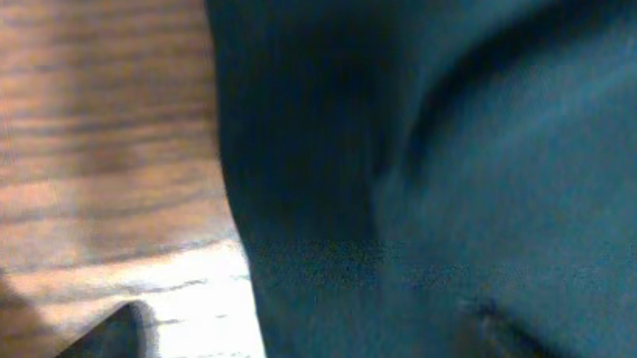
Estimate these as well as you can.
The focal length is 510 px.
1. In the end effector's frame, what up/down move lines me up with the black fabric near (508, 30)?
Up: 4.2 centimeters.
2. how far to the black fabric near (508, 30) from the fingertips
8.9 centimeters.
